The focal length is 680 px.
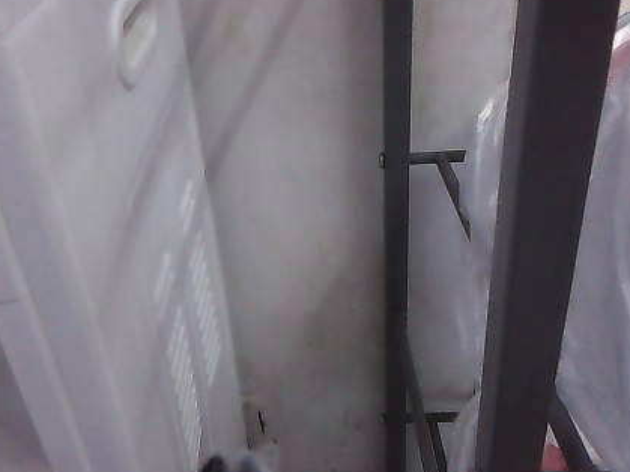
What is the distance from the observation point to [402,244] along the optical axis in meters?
0.60

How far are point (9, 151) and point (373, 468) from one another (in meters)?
0.66

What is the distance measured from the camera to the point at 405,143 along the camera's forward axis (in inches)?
21.45

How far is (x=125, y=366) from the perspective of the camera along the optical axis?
325 mm

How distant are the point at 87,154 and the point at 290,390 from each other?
1.592 ft

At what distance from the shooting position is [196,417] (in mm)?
493

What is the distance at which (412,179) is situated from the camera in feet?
1.86

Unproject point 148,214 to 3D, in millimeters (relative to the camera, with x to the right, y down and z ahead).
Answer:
(-93, -12, 379)

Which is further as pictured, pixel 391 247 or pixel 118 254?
pixel 391 247

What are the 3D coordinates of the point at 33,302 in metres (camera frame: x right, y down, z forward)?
(-0.111, 0.026, 0.268)

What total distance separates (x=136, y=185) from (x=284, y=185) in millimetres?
239

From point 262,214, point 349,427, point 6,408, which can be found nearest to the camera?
point 6,408

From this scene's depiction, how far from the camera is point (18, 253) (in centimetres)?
25.4

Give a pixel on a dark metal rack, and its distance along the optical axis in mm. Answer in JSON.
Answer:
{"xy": [551, 146], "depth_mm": 219}

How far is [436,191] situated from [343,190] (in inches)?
3.08

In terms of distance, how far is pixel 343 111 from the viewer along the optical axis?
547 mm

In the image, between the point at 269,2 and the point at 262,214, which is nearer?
the point at 269,2

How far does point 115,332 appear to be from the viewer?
0.31 metres
